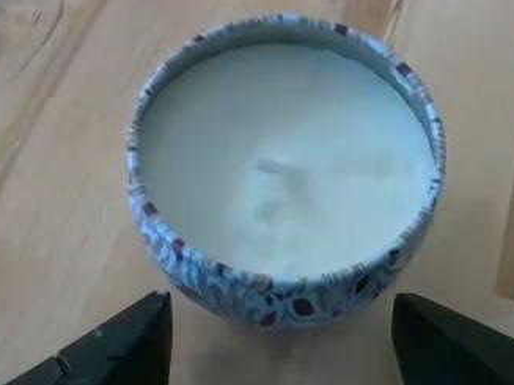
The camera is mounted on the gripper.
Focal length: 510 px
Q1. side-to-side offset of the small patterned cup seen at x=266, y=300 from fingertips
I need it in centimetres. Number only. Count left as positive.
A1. 0.5

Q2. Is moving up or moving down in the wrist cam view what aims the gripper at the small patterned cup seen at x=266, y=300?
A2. up

